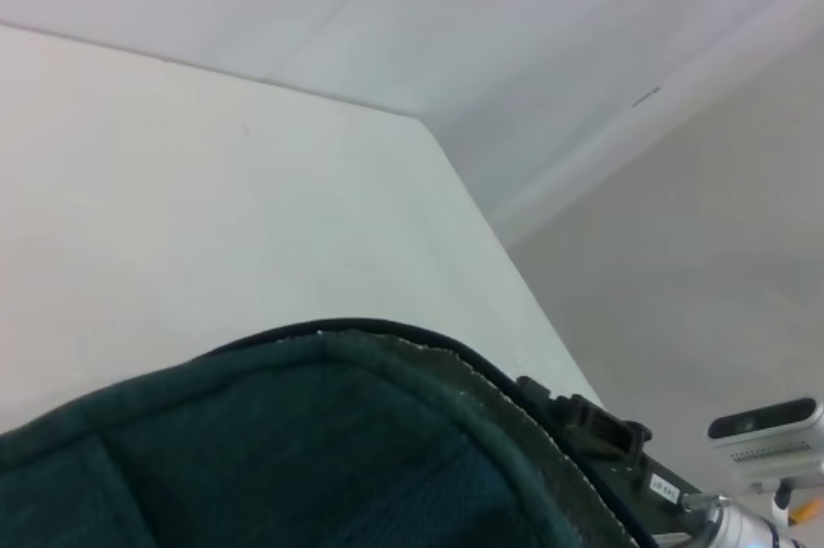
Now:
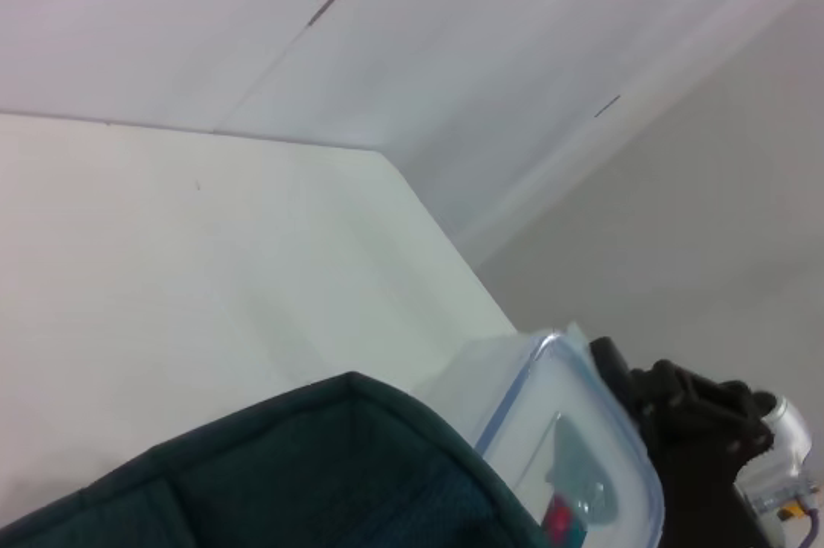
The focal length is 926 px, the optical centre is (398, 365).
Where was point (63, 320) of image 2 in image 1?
[114, 238]
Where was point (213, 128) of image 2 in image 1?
[263, 77]
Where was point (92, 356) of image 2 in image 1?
[138, 275]
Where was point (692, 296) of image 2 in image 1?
[713, 294]
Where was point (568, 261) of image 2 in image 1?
[593, 250]
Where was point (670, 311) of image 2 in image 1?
[690, 308]
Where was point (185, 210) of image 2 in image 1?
[231, 152]
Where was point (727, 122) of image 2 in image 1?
[763, 124]
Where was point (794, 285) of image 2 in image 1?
[815, 291]
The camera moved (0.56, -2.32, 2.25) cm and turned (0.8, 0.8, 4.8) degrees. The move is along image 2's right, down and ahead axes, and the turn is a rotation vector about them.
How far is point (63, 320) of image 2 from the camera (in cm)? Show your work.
Same point in image 1: (114, 238)
Lens distortion: small
Corrected for the turn = (114, 238) rotated by (-0.8, -0.8, -4.8) degrees = (91, 275)
Shift in y = 275 - 320 = -45 px
Pixels from centre = 275 - 365 = -90 px
Depth = (focal length · move down - pixels from centre · move ahead) / shift = (926 · (-2.32) - (-90) · 2.25) / (-45) = (-2148.32 - (-202.5)) / (-45) = -1945.82 / (-45) = 43.2 cm
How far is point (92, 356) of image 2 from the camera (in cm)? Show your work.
Same point in image 1: (138, 275)
Lens distortion: small
Corrected for the turn = (138, 275) rotated by (-0.8, -0.8, -4.8) degrees = (118, 310)
Shift in y = 310 - 356 = -46 px
Pixels from centre = 310 - 365 = -55 px
Depth = (focal length · move down - pixels from centre · move ahead) / shift = (926 · (-2.32) - (-55) · 2.25) / (-46) = (-2148.32 - (-123.75)) / (-46) = -2024.57 / (-46) = 44.0 cm
